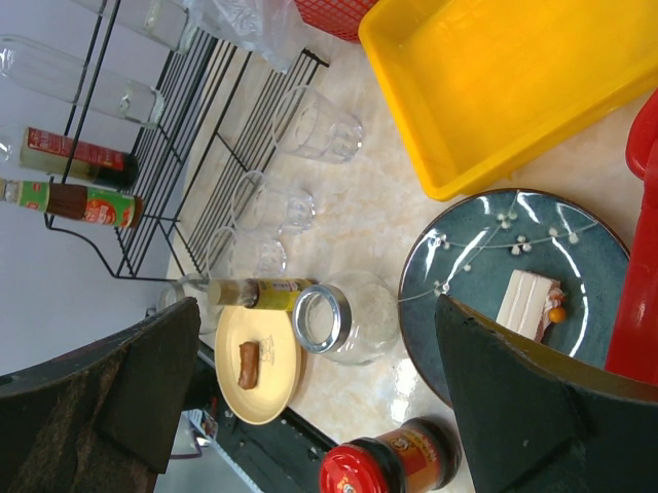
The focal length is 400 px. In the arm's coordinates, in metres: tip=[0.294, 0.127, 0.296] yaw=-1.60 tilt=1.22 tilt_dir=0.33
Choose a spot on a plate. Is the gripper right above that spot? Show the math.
Plate: pixel (499, 231)
Going straight down, the gripper lands at: (529, 319)
Gap right in the picture ≈ -0.027 m
Gap up in the picture ≈ 0.082 m
Picture right, in the arm's axes = (cos(yaw), sin(yaw)) = (cos(-1.60), sin(-1.60)) = (-0.029, -1.000)
Picture up, in the arm's axes = (-sin(yaw), cos(yaw)) = (1.000, -0.029)
Move = gap right × picture right + gap up × picture up = -0.027 × (-0.029, -1.000) + 0.082 × (1.000, -0.029) = (0.083, 0.025) m
New position = tip + move = (0.294, 0.127) + (0.083, 0.025) = (0.377, 0.152) m
Length of the move = √(0.083² + 0.025²) = 0.087 m
Lined up (within 0.02 m)? 0.087 ≥ 0.02, so no
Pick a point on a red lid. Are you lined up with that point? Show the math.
Red lid: pixel (348, 471)
Going straight down, the gripper lands at: (529, 319)
Gap right in the picture ≈ -0.117 m
Gap up in the picture ≈ -0.119 m
Picture right, in the arm's axes = (cos(yaw), sin(yaw)) = (cos(-1.60), sin(-1.60)) = (-0.029, -1.000)
Picture up, in the arm's axes = (-sin(yaw), cos(yaw)) = (1.000, -0.029)
Move = gap right × picture right + gap up × picture up = -0.117 × (-0.029, -1.000) + (-0.119) × (1.000, -0.029) = (-0.116, 0.120) m
New position = tip + move = (0.294, 0.127) + (-0.116, 0.120) = (0.178, 0.247) m
Length of the move = √((-0.116)² + 0.120²) = 0.167 m
Lined up (within 0.02 m)? 0.167 ≥ 0.02, so no
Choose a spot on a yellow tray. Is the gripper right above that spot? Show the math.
Yellow tray: pixel (489, 81)
Going straight down, the gripper lands at: (529, 319)
Gap right in the picture ≈ -0.025 m
Gap up in the picture ≈ 0.240 m
Picture right, in the arm's axes = (cos(yaw), sin(yaw)) = (cos(-1.60), sin(-1.60)) = (-0.029, -1.000)
Picture up, in the arm's axes = (-sin(yaw), cos(yaw)) = (1.000, -0.029)
Move = gap right × picture right + gap up × picture up = -0.025 × (-0.029, -1.000) + 0.240 × (1.000, -0.029) = (0.241, 0.018) m
New position = tip + move = (0.294, 0.127) + (0.241, 0.018) = (0.535, 0.145) m
Length of the move = √(0.241² + 0.018²) = 0.242 m
Lined up (within 0.02 m)? 0.242 ≥ 0.02, so no
